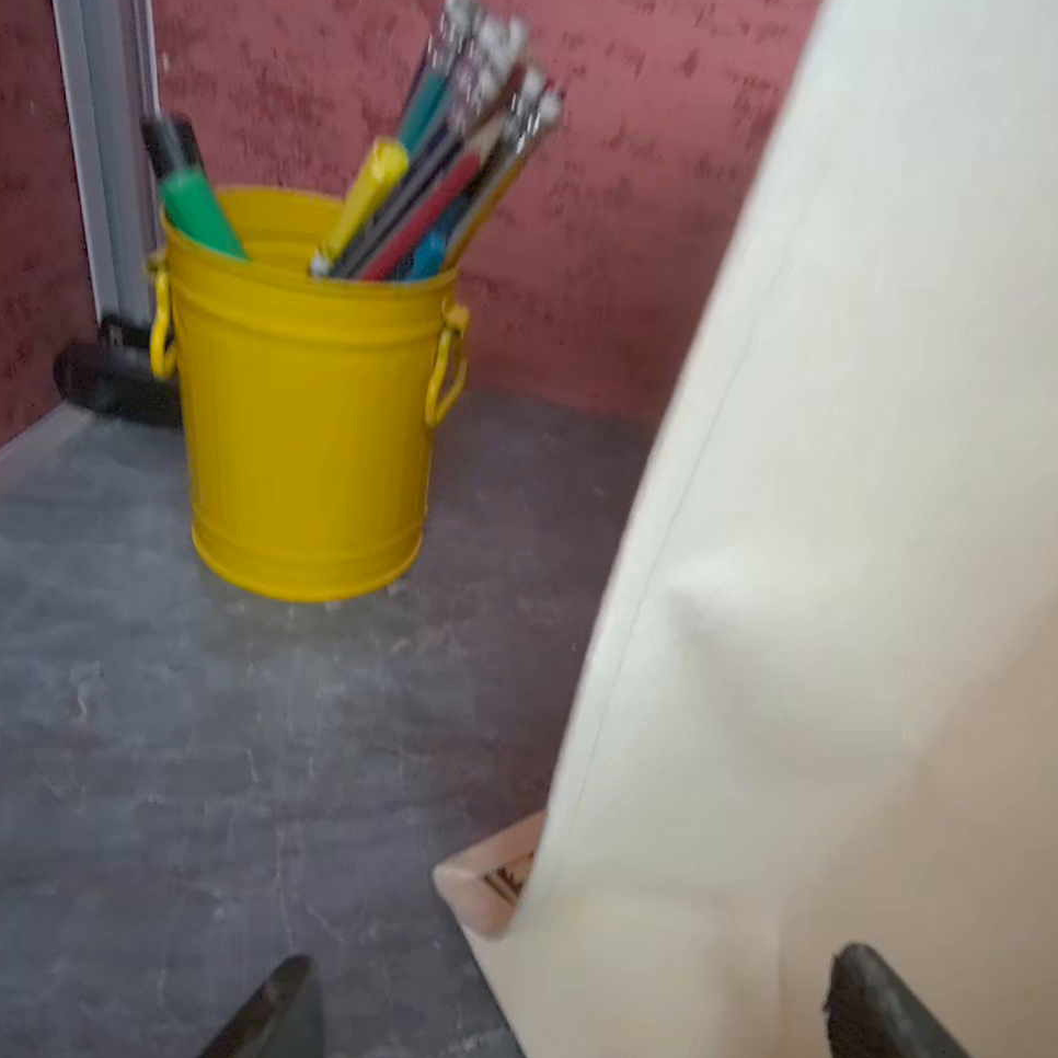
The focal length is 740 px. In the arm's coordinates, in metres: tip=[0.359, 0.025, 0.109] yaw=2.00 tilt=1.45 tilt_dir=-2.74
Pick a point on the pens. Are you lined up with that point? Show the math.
Pens: at (450, 181)
Going straight down, the gripper lands: below the picture
Offset right in the picture ≈ -0.050 m
Offset up in the picture ≈ 0.192 m
Picture right, in the arm's axes = (cos(yaw), sin(yaw)) = (cos(2.00), sin(2.00)) = (-0.416, 0.909)
Picture up, in the arm's axes = (-sin(yaw), cos(yaw)) = (-0.909, -0.416)
Move = offset right * picture right + offset up * picture up = -0.050 * (-0.416, 0.909) + 0.192 * (-0.909, -0.416) = (-0.154, -0.125) m
Goal = tip + move = (0.359, 0.025) + (-0.154, -0.125) = (0.205, -0.100) m
Length of the move = sqrt((-0.154)^2 + (-0.125)^2) = 0.198 m
Lined up (within 0.02 m)? 0.198 >= 0.02, so no
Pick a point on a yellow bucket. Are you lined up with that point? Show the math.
Yellow bucket: at (307, 416)
Going straight down, the gripper lands: below the picture
Offset right in the picture ≈ -0.086 m
Offset up in the picture ≈ 0.178 m
Picture right, in the arm's axes = (cos(yaw), sin(yaw)) = (cos(2.00), sin(2.00)) = (-0.416, 0.909)
Picture up, in the arm's axes = (-sin(yaw), cos(yaw)) = (-0.909, -0.416)
Move = offset right * picture right + offset up * picture up = -0.086 * (-0.416, 0.909) + 0.178 * (-0.909, -0.416) = (-0.126, -0.152) m
Goal = tip + move = (0.359, 0.025) + (-0.126, -0.152) = (0.233, -0.127) m
Length of the move = sqrt((-0.126)^2 + (-0.152)^2) = 0.197 m
Lined up (within 0.02 m)? 0.197 >= 0.02, so no
